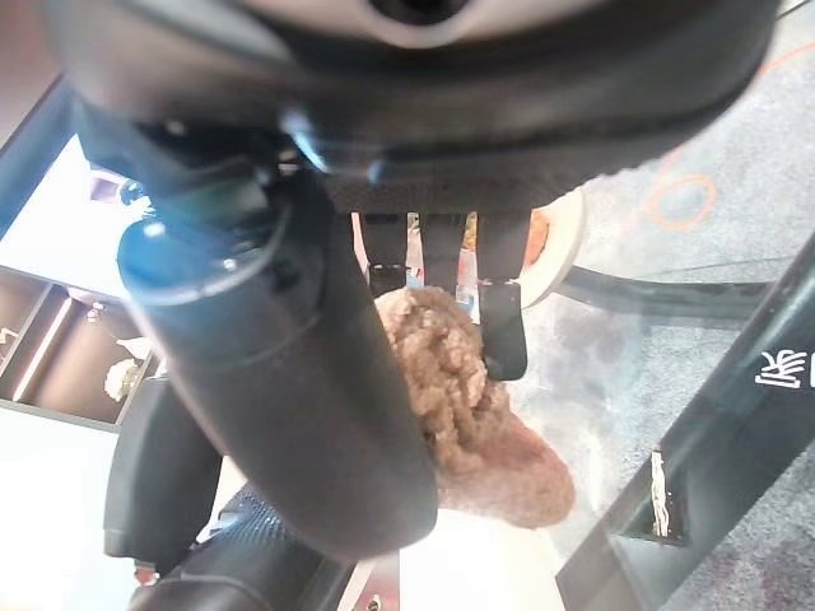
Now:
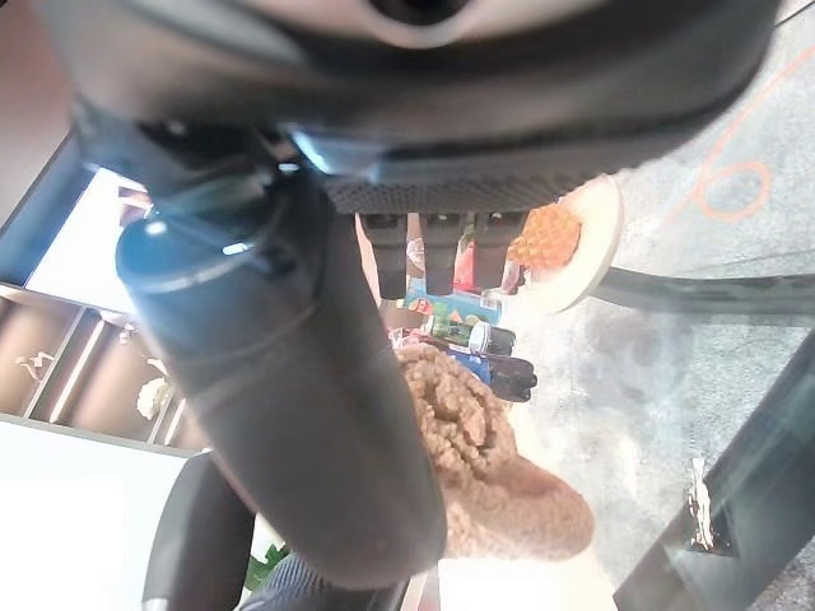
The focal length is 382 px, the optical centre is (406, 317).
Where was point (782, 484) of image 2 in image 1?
[707, 474]
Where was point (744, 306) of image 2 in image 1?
[698, 309]
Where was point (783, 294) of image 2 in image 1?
[733, 300]
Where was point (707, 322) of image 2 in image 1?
[665, 324]
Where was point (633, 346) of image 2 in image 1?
[598, 344]
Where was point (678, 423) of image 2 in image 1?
[633, 418]
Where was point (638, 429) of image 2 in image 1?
[597, 423]
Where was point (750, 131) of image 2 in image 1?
[717, 143]
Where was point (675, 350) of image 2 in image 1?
[635, 349]
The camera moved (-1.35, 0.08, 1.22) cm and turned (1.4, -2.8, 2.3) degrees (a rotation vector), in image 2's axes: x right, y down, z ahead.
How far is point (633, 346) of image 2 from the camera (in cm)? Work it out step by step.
In image 1: (598, 344)
Lens distortion: small
Without the rotation = (598, 344) rotated by (-1.4, 2.8, -2.3) degrees = (624, 346)
Shift in x = 624 - 633 = -9 px, too small to triangulate
Depth ≈ 76.5 cm
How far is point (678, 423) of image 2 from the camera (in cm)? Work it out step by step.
In image 1: (633, 418)
Lens distortion: small
Without the rotation = (633, 418) rotated by (-1.4, 2.8, -2.3) degrees = (665, 421)
Shift in x = 665 - 678 = -13 px
Pixels from centre = 665 - 406 = 259 px
Depth = (focal length * move right - pixels from centre * move ahead) / shift = (382 * (-1.35) - 259 * 1.22) / (-13) = (-515.7 - 315.98) / (-13) = -831.68 / (-13) = 64.0 cm
